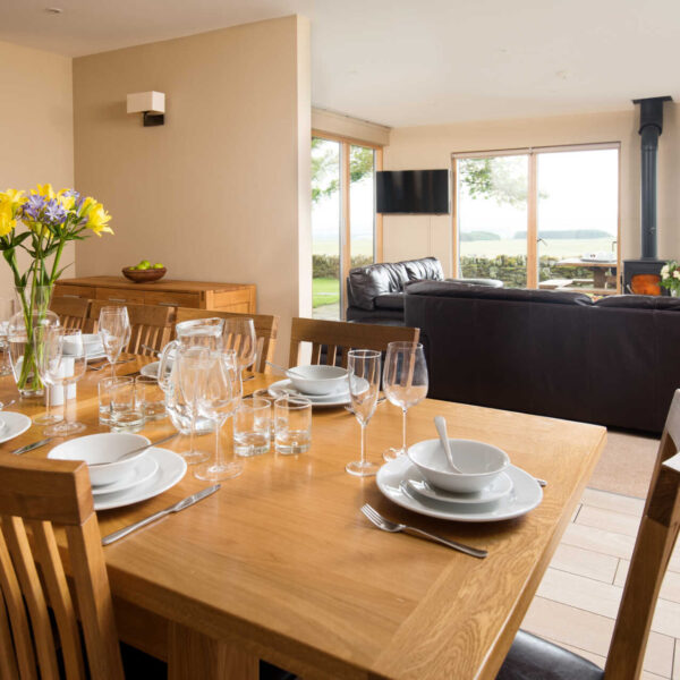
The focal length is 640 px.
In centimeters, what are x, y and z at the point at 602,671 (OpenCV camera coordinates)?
(44, 55, 107)

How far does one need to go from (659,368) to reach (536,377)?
66 centimetres

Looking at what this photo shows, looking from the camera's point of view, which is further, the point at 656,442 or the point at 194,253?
the point at 194,253

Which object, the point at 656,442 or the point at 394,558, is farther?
the point at 656,442

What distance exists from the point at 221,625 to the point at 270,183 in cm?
387

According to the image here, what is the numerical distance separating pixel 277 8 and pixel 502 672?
13.2ft

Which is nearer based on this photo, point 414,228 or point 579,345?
point 579,345

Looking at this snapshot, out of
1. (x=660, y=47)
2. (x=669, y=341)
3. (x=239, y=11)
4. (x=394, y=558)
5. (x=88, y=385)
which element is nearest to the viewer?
(x=394, y=558)

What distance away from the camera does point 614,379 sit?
3.60m

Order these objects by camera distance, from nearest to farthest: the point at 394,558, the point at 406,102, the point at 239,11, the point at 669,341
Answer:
the point at 394,558, the point at 669,341, the point at 239,11, the point at 406,102

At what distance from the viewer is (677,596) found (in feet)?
6.61

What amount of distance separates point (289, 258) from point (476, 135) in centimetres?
510

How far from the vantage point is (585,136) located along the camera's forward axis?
310 inches

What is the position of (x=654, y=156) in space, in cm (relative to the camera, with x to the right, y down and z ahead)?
(360, -209, 736)

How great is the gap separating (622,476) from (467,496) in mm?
2366

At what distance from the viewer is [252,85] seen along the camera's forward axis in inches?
170

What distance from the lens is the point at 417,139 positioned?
8781 millimetres

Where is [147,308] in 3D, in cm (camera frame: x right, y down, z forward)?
(-73, -12, 246)

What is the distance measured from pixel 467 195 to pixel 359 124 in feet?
5.82

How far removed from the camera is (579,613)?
1.94m

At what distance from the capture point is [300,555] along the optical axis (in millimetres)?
874

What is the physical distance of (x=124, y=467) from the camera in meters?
1.04

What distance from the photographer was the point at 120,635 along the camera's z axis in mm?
1046
